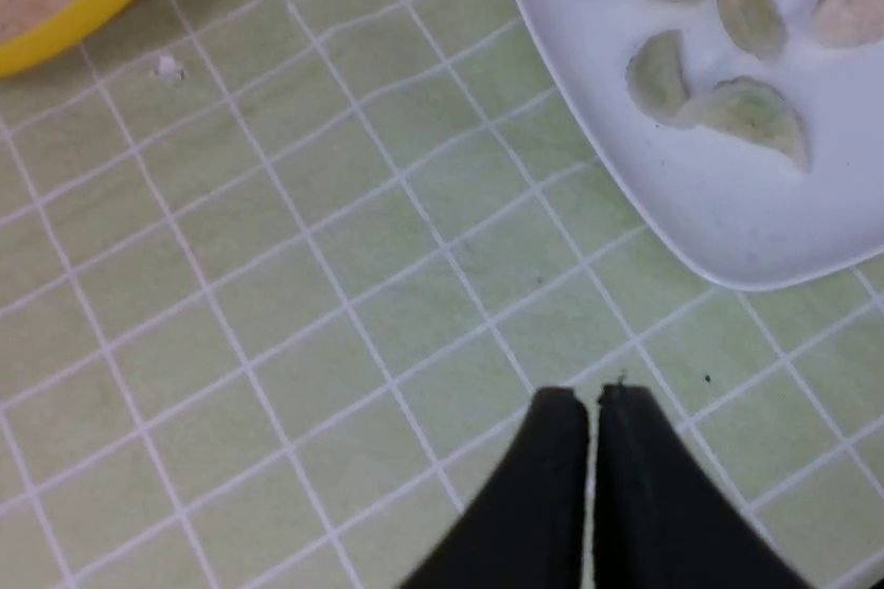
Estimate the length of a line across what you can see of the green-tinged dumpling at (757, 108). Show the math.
True size ~ 2.6 cm
Edges: (745, 140), (767, 83)
Apparent size = sqrt((767 - 745)**2 + (140 - 83)**2) = 61 px
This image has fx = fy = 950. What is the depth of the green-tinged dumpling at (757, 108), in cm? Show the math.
Distance = focal length * true size / apparent size = 950 * 2.6 / 61 = 40.5 cm
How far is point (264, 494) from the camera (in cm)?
38.6
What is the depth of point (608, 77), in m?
0.434
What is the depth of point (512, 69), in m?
0.446
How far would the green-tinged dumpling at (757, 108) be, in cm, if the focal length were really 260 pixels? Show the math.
Distance = focal length * true size / apparent size = 260 * 2.6 / 61 = 11.1 cm
